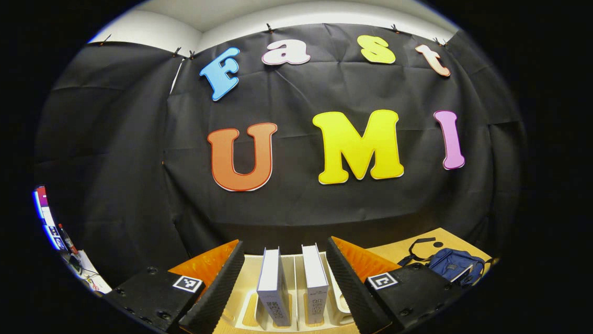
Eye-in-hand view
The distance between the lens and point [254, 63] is 23.8 inches.
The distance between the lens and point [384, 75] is 21.3 inches.
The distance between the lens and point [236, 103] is 23.4 inches.
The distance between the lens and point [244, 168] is 22.1 inches.
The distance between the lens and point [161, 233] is 19.0 inches.
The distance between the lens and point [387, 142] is 20.4 inches.
